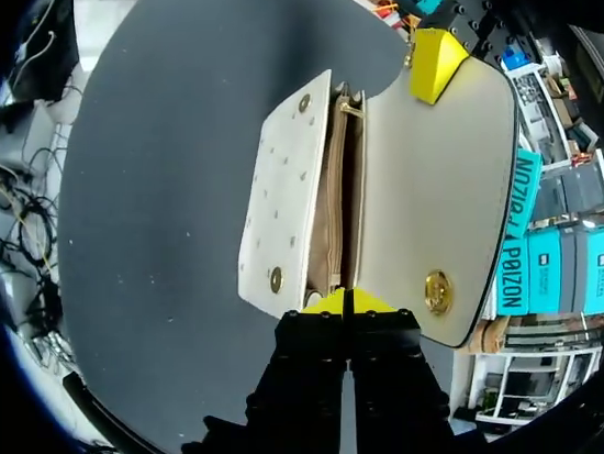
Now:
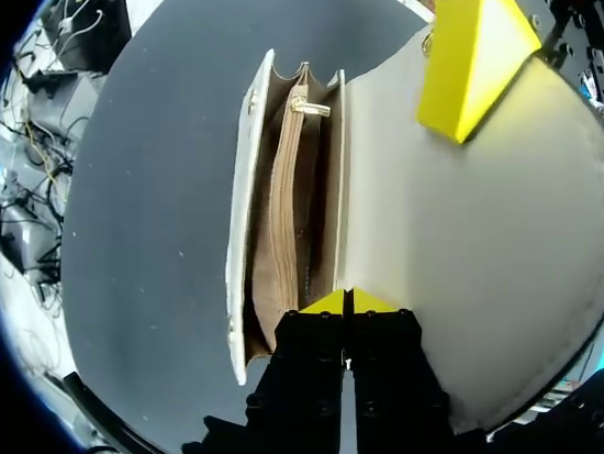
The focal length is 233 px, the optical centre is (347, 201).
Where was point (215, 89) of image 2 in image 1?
[198, 82]
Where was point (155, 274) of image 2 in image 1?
[164, 261]
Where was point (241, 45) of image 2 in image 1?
[213, 43]
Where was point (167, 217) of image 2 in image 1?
[169, 201]
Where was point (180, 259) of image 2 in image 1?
[188, 240]
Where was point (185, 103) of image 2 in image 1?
[171, 96]
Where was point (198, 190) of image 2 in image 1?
[196, 171]
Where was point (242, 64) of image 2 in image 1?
[217, 59]
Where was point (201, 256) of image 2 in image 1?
[207, 233]
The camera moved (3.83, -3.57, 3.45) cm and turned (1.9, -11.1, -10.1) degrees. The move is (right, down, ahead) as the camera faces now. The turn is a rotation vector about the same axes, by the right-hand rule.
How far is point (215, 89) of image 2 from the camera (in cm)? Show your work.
In image 1: (198, 82)
Lens distortion: too large to triangulate
Estimated depth ≈ 20.5 cm
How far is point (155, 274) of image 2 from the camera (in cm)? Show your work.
In image 1: (164, 261)
Lens distortion: too large to triangulate
Estimated depth ≈ 15.8 cm
